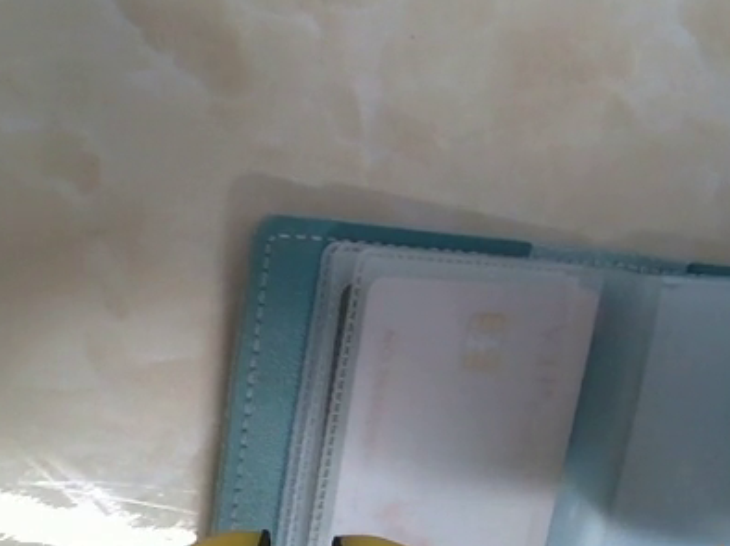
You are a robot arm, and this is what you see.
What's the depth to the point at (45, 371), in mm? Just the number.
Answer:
120
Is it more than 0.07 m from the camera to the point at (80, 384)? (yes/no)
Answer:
yes
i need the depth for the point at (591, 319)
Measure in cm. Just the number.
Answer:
15.5
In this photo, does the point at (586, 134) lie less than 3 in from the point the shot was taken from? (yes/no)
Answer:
no
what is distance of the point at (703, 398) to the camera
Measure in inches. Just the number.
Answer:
6.6
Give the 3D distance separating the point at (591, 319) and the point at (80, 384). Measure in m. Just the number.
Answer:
0.102
